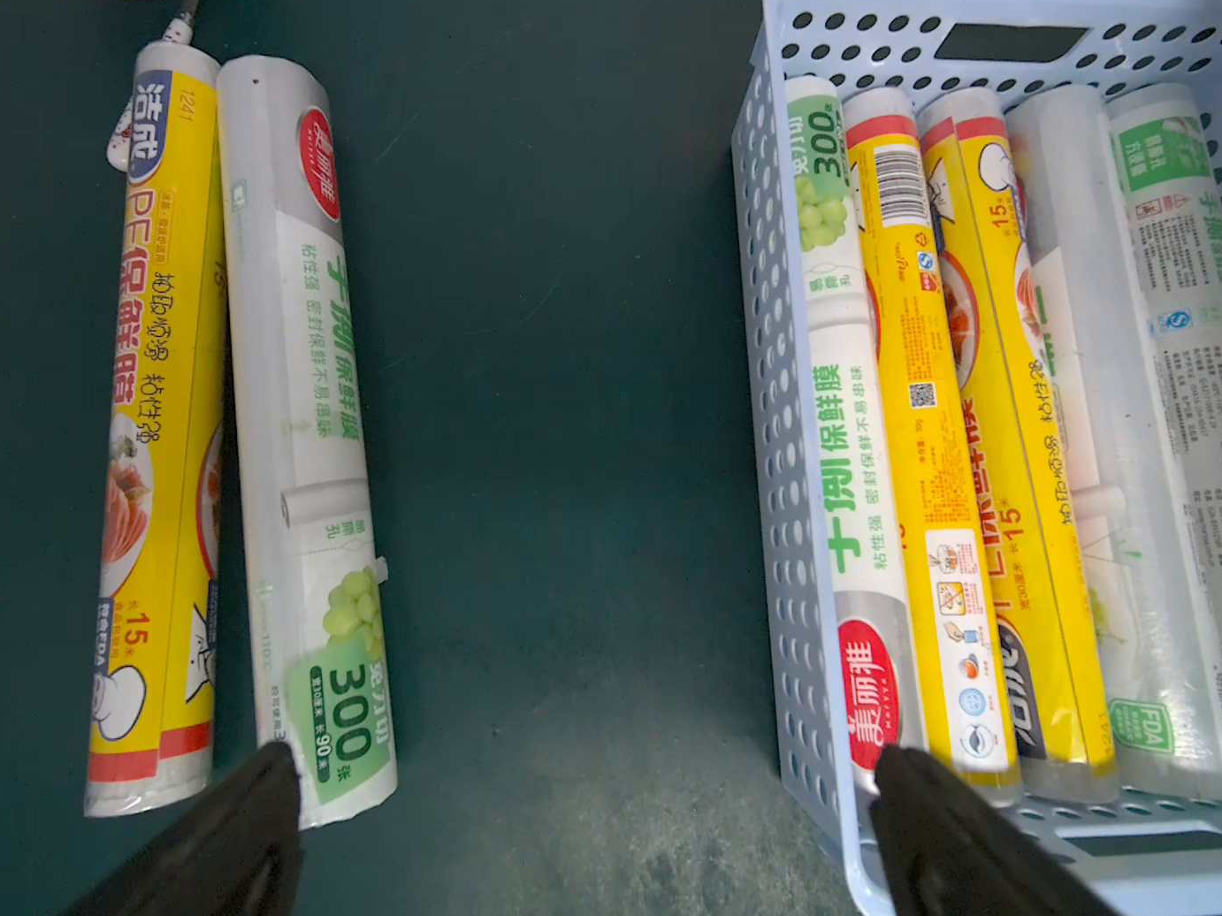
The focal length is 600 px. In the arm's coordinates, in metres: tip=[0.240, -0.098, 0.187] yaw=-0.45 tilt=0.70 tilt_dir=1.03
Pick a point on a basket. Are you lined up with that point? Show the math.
Basket: at (855, 26)
Spot straight below the gripper: (568, 658)
Offset right in the picture: about 0.126 m
Offset up in the picture: about 0.257 m
Picture right, in the arm's axes = (cos(yaw), sin(yaw)) = (cos(-0.45), sin(-0.45)) = (0.900, -0.435)
Picture up, in the arm's axes = (-sin(yaw), cos(yaw)) = (0.435, 0.900)
Move = offset right * picture right + offset up * picture up = 0.126 * (0.900, -0.435) + 0.257 * (0.435, 0.900) = (0.225, 0.176) m
New position = tip + move = (0.240, -0.098) + (0.225, 0.176) = (0.465, 0.078) m
Length of the move = sqrt(0.225^2 + 0.176^2) = 0.286 m
Lined up (within 0.02 m)? 0.286 >= 0.02, so no
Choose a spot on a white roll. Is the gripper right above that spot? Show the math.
White roll: at (1162, 648)
Spot straight below the gripper: (568, 658)
Offset right in the picture: about 0.238 m
Offset up in the picture: about 0.004 m
Picture right, in the arm's axes = (cos(yaw), sin(yaw)) = (cos(-0.45), sin(-0.45)) = (0.900, -0.435)
Picture up, in the arm's axes = (-sin(yaw), cos(yaw)) = (0.435, 0.900)
Move = offset right * picture right + offset up * picture up = 0.238 * (0.900, -0.435) + 0.004 * (0.435, 0.900) = (0.216, -0.100) m
New position = tip + move = (0.240, -0.098) + (0.216, -0.100) = (0.456, -0.198) m
Length of the move = sqrt(0.216^2 + (-0.100)^2) = 0.238 m
Lined up (within 0.02 m)? 0.238 >= 0.02, so no
